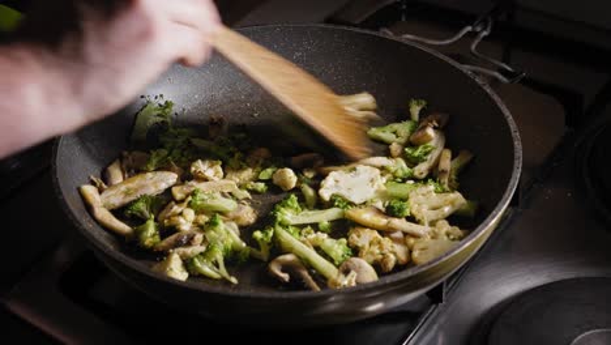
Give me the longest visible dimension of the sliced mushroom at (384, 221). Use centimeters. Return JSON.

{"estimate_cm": 4.9}

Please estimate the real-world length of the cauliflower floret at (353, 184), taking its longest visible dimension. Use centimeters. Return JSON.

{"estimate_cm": 3.9}

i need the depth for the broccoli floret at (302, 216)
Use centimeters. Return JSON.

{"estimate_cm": 64.2}

